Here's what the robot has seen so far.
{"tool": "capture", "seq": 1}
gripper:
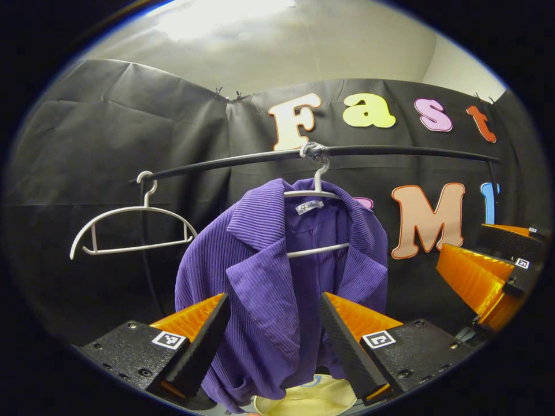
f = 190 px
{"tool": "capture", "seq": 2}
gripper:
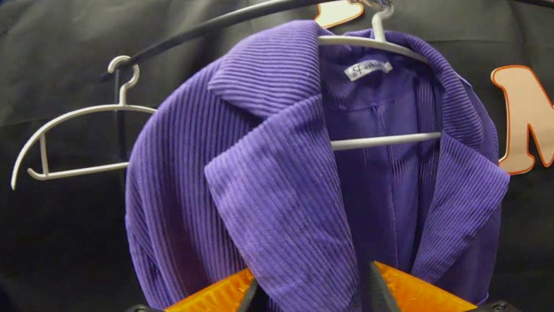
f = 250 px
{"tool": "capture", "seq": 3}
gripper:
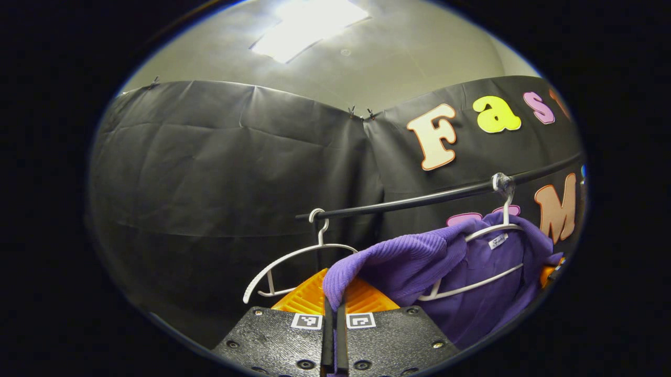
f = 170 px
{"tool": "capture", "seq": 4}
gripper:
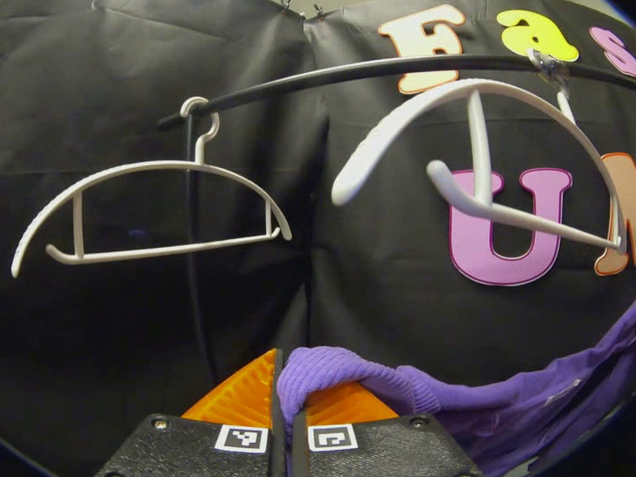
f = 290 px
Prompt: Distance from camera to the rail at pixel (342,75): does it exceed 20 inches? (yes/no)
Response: no

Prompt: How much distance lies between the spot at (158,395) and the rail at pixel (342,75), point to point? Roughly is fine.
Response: approx. 25 inches

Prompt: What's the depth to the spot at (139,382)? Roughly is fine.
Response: approx. 14 inches

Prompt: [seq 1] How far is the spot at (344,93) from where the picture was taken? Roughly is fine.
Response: approx. 27 inches

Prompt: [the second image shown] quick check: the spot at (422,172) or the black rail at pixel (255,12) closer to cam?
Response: the spot at (422,172)

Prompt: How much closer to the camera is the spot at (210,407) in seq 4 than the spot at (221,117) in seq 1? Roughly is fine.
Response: 31 inches

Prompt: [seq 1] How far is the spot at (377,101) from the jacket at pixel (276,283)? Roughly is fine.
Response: approx. 35 inches

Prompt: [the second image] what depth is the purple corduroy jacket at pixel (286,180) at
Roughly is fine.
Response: approx. 4 inches

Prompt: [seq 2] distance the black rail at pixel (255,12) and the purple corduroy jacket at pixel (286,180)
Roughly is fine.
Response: approx. 8 inches

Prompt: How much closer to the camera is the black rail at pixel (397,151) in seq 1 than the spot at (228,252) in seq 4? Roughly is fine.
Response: 11 inches

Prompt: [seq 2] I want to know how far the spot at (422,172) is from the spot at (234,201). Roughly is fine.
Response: approx. 7 inches

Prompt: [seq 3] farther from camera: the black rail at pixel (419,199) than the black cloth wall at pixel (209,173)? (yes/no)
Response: no

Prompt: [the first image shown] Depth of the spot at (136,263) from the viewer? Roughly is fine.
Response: approx. 17 inches

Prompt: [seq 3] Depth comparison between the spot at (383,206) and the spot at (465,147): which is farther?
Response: the spot at (465,147)

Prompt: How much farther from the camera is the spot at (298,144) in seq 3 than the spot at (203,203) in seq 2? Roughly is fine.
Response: 19 inches

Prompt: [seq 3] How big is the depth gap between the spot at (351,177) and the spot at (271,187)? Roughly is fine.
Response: approx. 10 inches

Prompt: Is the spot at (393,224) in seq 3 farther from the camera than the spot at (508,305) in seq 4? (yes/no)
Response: yes

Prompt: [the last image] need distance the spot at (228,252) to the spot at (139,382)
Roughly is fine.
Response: approx. 13 inches

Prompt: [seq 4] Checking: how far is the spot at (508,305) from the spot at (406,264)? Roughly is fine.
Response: approx. 11 inches

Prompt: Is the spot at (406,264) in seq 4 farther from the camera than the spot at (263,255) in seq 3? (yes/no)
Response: yes

